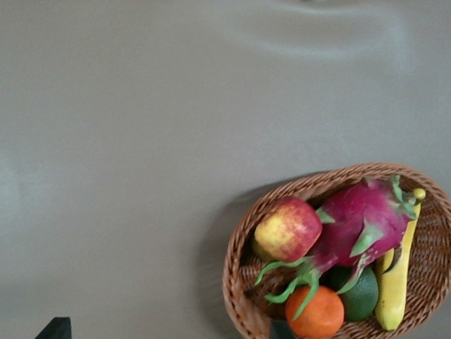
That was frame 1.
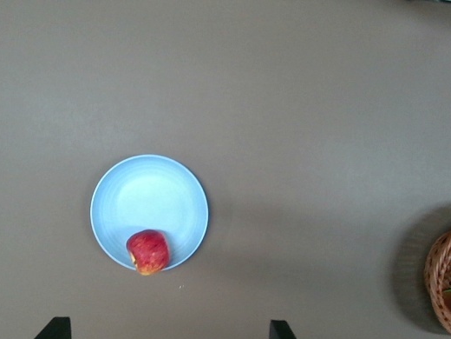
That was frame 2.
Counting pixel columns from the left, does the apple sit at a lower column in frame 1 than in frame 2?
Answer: no
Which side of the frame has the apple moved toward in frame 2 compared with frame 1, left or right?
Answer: left
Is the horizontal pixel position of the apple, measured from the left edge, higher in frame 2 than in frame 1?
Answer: no
